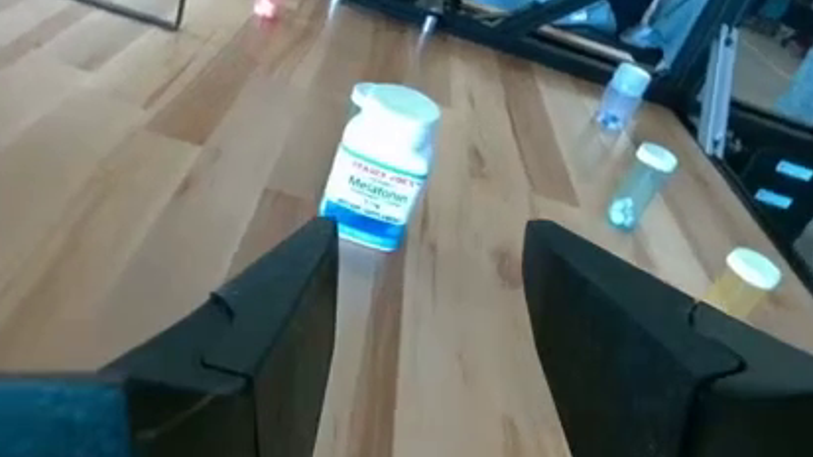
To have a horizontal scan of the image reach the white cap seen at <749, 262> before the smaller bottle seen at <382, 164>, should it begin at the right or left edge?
right
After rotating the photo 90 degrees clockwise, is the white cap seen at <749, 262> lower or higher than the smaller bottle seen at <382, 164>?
lower
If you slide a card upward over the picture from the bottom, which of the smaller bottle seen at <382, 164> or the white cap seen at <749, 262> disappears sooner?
the white cap
